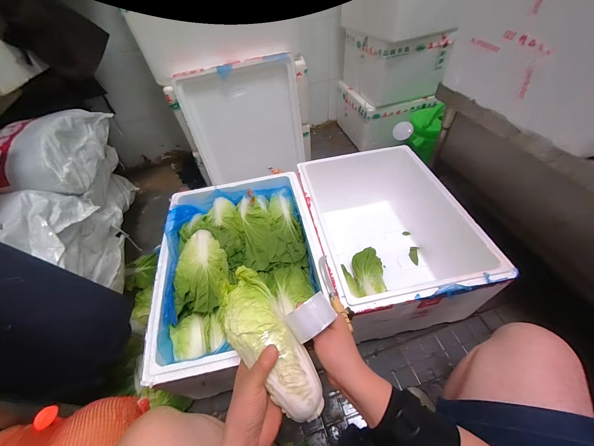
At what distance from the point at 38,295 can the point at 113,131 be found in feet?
3.85

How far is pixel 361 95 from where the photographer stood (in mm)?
1352

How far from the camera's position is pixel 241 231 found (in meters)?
0.81

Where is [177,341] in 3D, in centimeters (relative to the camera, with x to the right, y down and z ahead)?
(-28.9, 28.7, 61.1)

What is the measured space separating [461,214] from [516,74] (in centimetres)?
36.3

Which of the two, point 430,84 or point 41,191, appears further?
point 430,84

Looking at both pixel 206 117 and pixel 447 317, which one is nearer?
pixel 447 317

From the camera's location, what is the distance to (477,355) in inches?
18.69

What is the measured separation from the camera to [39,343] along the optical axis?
0.49 m

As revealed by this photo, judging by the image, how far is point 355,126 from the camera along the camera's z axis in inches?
57.54

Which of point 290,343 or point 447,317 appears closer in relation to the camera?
point 290,343

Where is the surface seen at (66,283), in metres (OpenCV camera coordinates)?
(-0.494, 0.131, 0.541)

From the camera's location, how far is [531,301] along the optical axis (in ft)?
2.49

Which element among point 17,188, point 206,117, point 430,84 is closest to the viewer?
point 17,188

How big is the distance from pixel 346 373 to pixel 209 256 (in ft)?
1.62

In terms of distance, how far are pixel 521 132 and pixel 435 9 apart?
70.9 centimetres

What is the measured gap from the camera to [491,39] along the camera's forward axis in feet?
2.00

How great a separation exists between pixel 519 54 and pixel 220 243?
0.88 meters

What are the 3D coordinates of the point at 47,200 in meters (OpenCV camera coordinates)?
(-0.617, -0.056, 0.623)

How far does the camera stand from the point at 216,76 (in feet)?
2.93

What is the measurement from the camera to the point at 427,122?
1190 millimetres

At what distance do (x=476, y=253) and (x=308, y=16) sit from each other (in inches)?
53.31

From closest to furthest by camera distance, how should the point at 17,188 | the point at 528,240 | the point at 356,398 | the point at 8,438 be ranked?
the point at 356,398
the point at 8,438
the point at 17,188
the point at 528,240
